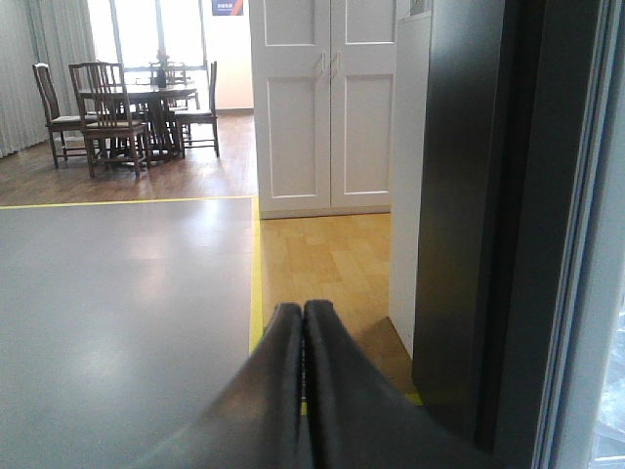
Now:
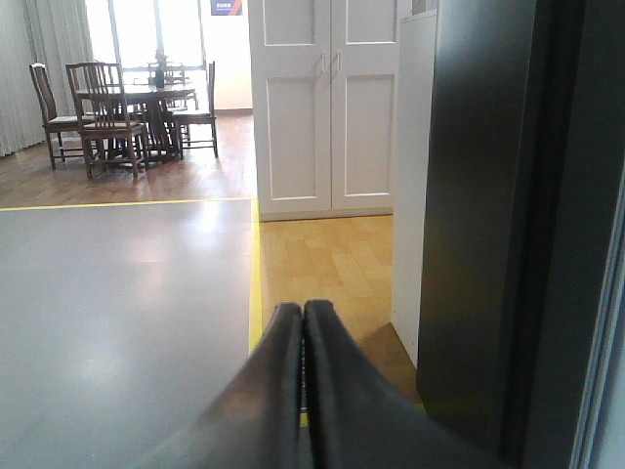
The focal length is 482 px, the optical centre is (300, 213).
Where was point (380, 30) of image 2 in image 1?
[379, 31]
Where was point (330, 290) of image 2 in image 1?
[330, 286]
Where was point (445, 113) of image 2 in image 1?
[438, 112]
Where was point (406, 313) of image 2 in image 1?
[403, 307]
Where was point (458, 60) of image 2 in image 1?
[449, 60]
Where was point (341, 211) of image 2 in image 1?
[340, 209]
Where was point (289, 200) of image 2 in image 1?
[289, 199]
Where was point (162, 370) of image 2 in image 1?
[165, 363]
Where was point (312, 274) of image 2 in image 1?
[312, 270]
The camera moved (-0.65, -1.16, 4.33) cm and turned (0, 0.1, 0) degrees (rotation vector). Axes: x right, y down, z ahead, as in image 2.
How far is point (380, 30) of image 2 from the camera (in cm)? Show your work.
Same point in image 1: (379, 31)
Lens distortion: small
Without the rotation = (379, 31) rotated by (0, -0.1, 0) degrees = (378, 31)
Parallax in x = 378 - 380 = -2 px, too small to triangulate
Depth by eye ~ 295.6 cm
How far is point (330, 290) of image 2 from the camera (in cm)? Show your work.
Same point in image 1: (330, 286)
Lens distortion: small
Without the rotation = (330, 286) rotated by (0, -0.1, 0) degrees = (329, 286)
Parallax in y = 286 - 290 = -4 px, too small to triangulate
Depth by eye ~ 227.9 cm
